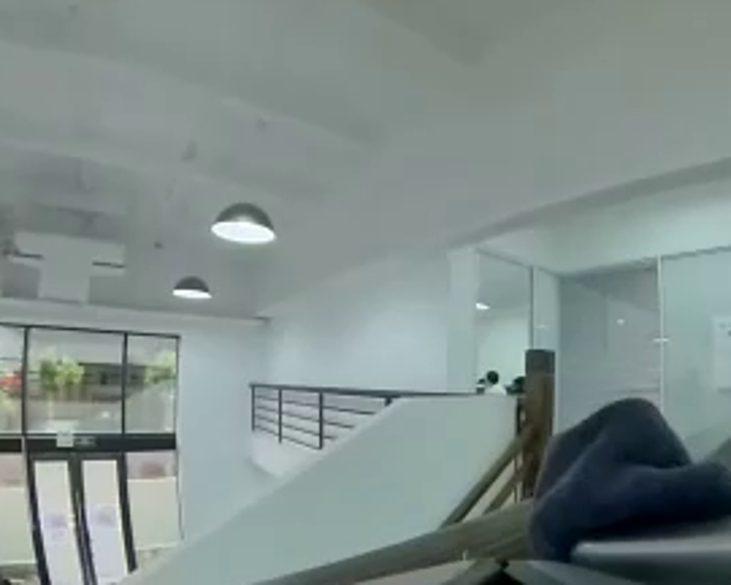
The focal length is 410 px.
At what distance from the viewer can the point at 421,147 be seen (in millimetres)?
3594

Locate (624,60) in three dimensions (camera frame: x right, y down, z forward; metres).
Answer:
(1.392, -1.441, 1.973)

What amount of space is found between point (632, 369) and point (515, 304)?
142.8 centimetres

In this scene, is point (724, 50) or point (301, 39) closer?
point (724, 50)

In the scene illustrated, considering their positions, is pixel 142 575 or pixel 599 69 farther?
pixel 599 69

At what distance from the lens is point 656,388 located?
10.272ft

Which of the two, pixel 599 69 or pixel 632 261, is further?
pixel 632 261

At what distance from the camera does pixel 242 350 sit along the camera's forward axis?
7686 mm

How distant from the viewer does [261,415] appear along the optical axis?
23.239ft

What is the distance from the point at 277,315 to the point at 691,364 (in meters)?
6.016

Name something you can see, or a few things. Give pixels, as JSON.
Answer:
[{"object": "cloth", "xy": [629, 469]}]

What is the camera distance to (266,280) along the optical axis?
659.3cm

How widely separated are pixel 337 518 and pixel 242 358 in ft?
21.083

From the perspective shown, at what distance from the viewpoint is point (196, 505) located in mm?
6777

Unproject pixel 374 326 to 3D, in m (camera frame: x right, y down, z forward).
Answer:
(0.092, 0.349, 4.360)

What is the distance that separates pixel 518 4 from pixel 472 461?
302.3cm

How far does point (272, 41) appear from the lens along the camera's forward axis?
318.0cm

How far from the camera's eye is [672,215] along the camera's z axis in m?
3.176
